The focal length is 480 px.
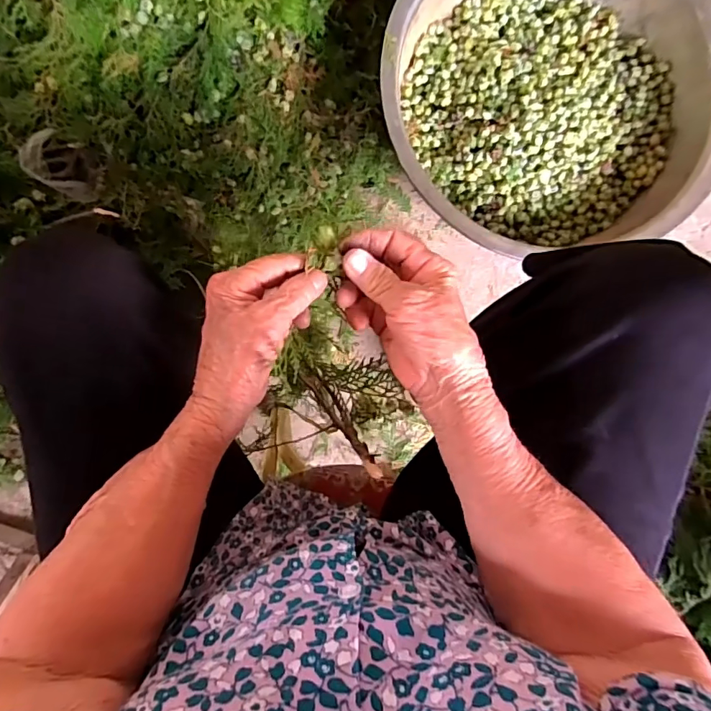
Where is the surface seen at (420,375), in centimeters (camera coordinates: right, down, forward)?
(4.0, 1.3, 31.5)

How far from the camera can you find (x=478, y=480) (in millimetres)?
303

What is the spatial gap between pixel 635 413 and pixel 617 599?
111 mm

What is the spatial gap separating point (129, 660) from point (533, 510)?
9.78 inches

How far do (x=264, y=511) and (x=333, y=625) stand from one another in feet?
0.476

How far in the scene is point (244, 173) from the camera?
662mm

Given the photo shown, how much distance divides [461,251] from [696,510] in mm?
504

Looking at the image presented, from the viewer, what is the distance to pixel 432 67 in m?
0.677

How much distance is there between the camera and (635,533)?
1.048 ft

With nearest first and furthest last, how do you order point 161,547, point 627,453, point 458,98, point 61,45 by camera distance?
point 161,547
point 627,453
point 61,45
point 458,98

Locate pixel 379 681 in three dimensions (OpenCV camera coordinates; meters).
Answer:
(0.010, 0.154, 0.224)

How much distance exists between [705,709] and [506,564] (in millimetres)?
105

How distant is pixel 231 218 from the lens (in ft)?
2.226

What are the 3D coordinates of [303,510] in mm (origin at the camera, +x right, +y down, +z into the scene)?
(-49, 138, 419)

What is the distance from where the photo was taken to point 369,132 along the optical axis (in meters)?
0.708

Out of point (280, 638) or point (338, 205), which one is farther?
point (338, 205)

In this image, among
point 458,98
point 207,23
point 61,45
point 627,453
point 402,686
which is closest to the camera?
point 402,686

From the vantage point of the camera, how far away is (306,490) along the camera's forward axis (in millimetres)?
431

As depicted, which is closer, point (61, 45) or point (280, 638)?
point (280, 638)

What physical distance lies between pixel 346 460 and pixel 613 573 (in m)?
0.470

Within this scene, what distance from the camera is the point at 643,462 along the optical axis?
1.026ft

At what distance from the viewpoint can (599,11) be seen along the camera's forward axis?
0.697m

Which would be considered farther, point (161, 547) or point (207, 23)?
point (207, 23)
